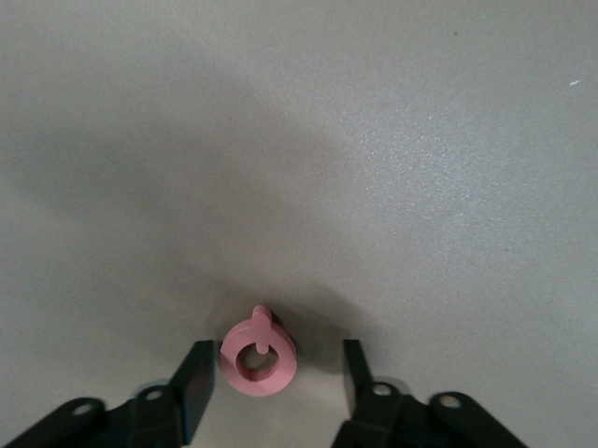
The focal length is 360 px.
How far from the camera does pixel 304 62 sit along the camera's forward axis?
13.3cm

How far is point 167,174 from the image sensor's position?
0.466ft

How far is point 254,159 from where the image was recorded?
14.1cm

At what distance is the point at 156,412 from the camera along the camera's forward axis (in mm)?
104

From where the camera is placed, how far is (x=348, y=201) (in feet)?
0.472

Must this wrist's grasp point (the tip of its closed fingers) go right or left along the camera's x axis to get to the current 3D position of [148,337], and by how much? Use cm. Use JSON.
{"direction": "left", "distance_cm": 5.6}

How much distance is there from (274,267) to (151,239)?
51 millimetres

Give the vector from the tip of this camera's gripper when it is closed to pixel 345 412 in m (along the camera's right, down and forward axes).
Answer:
(0.031, 0.026, 0.000)

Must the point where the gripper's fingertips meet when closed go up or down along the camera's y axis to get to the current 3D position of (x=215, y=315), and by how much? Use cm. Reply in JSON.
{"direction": "up", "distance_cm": 2.2}

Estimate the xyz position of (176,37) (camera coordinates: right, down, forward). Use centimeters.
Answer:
(-4.6, -6.9, 13.2)

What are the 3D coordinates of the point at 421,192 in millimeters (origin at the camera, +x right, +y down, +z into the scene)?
(48, -13, 143)

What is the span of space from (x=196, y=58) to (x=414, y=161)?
9.1cm

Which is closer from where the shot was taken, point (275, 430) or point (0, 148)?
point (0, 148)

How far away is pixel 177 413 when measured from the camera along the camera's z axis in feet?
0.355

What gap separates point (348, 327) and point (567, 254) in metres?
0.096

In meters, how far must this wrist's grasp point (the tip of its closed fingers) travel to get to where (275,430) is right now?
0.035

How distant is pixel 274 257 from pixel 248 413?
2.99 inches

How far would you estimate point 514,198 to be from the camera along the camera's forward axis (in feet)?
0.471

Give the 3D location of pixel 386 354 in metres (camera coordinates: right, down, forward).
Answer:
(0.037, 0.056, 0.158)

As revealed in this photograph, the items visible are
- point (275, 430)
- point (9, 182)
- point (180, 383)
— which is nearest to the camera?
point (180, 383)

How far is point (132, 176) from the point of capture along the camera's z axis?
14.2cm

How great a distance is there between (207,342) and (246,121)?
9.3cm

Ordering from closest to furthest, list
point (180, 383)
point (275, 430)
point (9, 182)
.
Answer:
1. point (180, 383)
2. point (9, 182)
3. point (275, 430)

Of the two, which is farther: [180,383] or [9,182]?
[9,182]

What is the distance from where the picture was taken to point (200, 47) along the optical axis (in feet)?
0.434

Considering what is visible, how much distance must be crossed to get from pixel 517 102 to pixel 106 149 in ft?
0.522
